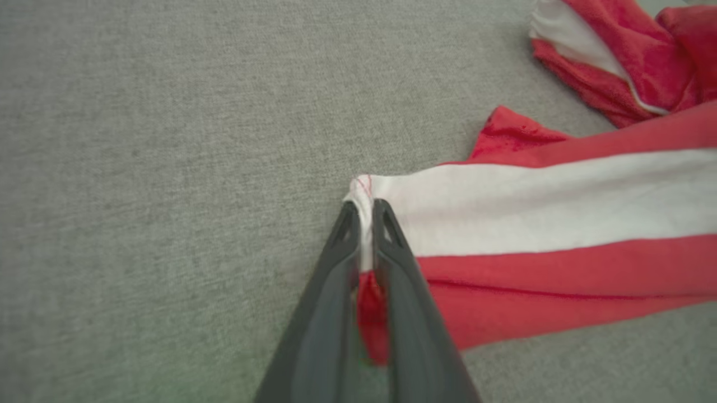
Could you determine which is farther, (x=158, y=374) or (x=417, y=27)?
(x=417, y=27)

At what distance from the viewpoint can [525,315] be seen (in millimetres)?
88

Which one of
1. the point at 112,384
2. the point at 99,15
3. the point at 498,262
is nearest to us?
the point at 112,384

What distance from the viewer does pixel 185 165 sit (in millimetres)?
92

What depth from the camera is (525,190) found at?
0.329 ft

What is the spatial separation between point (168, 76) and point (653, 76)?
0.720ft

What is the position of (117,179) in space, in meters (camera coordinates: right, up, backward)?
(-0.078, 0.004, -0.086)

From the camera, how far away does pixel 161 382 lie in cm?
6.8

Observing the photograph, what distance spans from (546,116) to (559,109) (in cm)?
1.2

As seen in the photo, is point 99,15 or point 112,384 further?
point 99,15

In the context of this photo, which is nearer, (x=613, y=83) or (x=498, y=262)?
(x=498, y=262)

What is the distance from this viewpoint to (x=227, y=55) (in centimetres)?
11.7

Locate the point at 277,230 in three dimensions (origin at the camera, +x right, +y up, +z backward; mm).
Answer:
(-26, -13, -88)

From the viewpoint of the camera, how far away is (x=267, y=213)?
90 mm

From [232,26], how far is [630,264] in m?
0.193

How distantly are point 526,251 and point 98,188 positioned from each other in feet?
0.475

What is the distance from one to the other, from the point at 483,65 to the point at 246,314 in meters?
0.158

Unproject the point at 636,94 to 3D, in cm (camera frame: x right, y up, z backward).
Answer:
(13.9, 4.9, -13.1)

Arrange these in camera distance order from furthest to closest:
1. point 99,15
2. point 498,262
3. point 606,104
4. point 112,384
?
point 606,104 → point 99,15 → point 498,262 → point 112,384

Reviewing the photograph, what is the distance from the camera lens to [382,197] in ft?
0.328

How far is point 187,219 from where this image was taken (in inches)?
3.34

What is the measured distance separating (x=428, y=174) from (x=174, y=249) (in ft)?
0.290

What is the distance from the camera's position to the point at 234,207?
89mm
